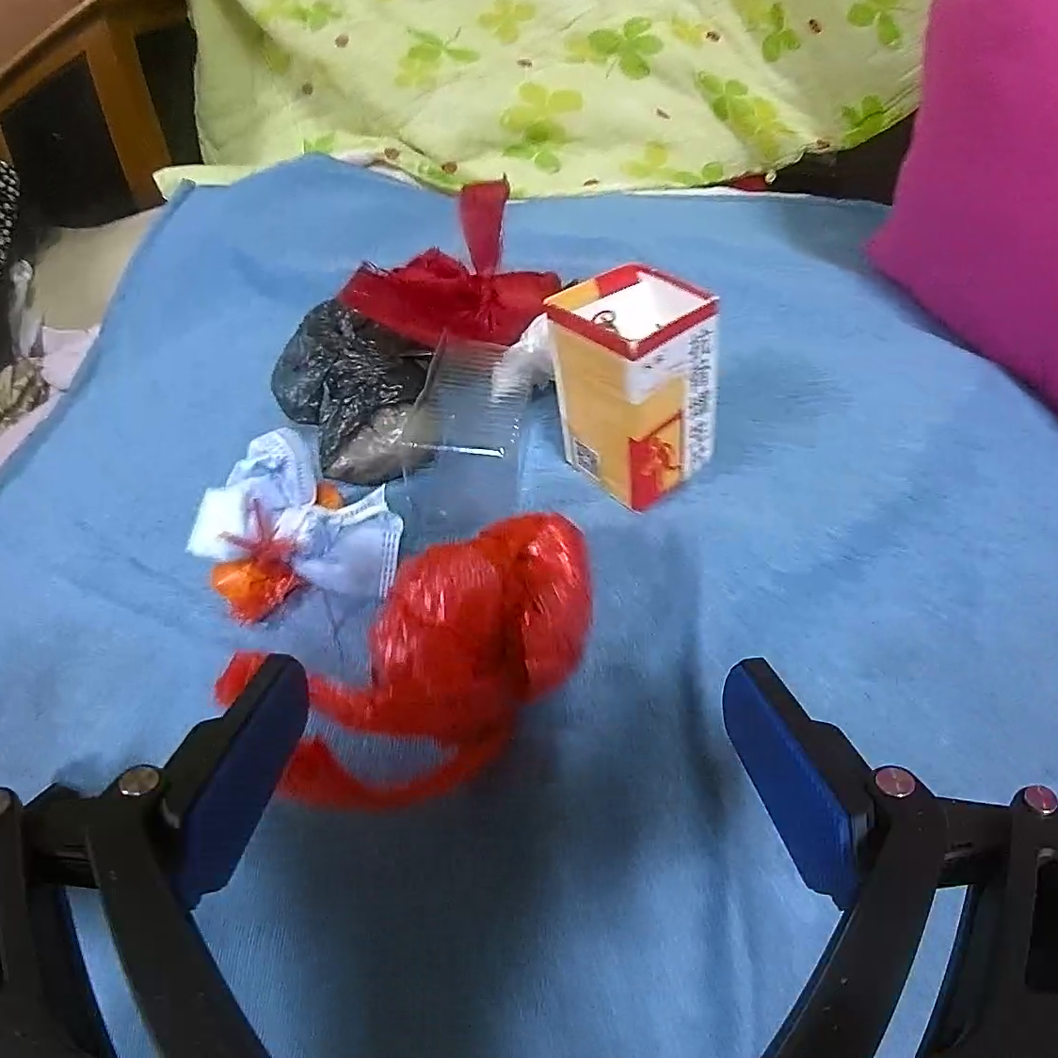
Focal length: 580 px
<question>Give me the width of the yellow carton, please. Answer in cm. Use a full sentence.</question>
<answer>The true width of the yellow carton is 6.4 centimetres.</answer>
<question>which one is more distant the yellow carton or the pale blue face mask
Use a full sentence.</question>
<answer>Depth comparison of the yellow carton and the pale blue face mask: the farther is the pale blue face mask.</answer>
<question>How far apart, point to point, are the red plastic bag seen at (482,622) and the pale blue face mask seen at (346,550)? Answer in cm. Use a full sentence.</question>
<answer>Measured point to point, the red plastic bag seen at (482,622) and the pale blue face mask seen at (346,550) are 7.3 centimetres apart.</answer>
<question>How long is the yellow carton please? Answer in cm. Use a full sentence.</question>
<answer>The actual length of the yellow carton is close to 9.6 centimetres.</answer>
